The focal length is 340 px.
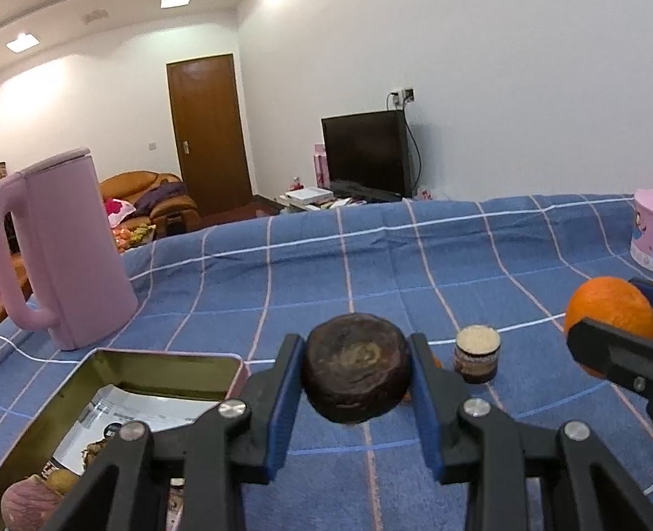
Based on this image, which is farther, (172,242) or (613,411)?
(172,242)

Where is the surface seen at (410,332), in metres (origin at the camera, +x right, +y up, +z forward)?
(0.072, -0.058, 0.283)

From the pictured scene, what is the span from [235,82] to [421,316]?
4.509m

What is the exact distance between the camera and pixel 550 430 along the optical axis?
2.57 inches

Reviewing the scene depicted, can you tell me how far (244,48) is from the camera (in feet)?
11.576

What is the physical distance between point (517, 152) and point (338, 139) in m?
1.140

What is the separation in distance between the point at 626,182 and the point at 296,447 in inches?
47.01

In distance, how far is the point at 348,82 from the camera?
197.9 cm

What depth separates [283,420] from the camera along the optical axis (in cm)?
8.3

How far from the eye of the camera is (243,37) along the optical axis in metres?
3.474

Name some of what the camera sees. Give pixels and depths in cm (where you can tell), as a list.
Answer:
- dark brown round fruit (358, 373): 10.0 cm
- open metal tin (164, 365): 22.4 cm
- pink kettle (63, 250): 29.4 cm
- pinkish fruit (27, 504)
- beige lid (478, 338): 21.7 cm

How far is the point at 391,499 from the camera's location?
147 millimetres

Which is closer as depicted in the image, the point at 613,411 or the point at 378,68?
the point at 613,411

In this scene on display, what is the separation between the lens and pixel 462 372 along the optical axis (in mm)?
217

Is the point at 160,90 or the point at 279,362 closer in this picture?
the point at 279,362

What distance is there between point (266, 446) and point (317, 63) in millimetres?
2664

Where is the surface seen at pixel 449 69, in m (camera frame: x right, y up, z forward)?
(0.536, 0.883, 1.276)

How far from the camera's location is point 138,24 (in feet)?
9.787
